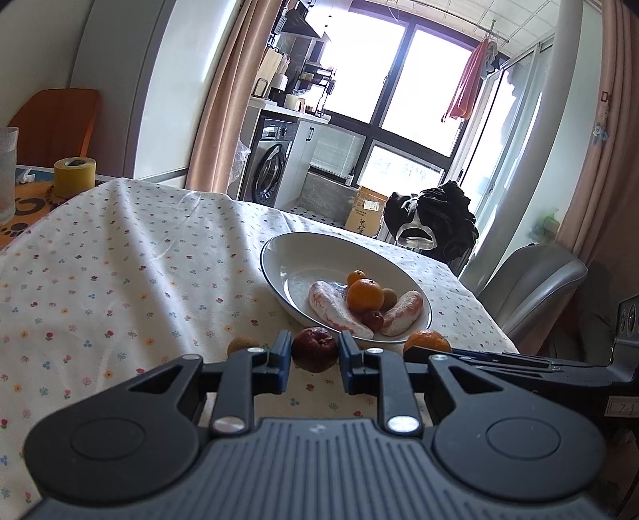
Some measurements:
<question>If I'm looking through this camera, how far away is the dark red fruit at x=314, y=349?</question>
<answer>13.1 centimetres.</answer>
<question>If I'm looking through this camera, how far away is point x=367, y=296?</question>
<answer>31.6 centimetres.</answer>
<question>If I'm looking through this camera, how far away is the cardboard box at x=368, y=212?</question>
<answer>250.5 centimetres.</answer>
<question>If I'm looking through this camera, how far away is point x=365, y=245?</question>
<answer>55.0 centimetres.</answer>
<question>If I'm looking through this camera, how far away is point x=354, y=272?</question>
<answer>37.2 centimetres.</answer>
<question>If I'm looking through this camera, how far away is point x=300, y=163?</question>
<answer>248.7 centimetres.</answer>
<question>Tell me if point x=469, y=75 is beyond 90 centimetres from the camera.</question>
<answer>Yes.</answer>
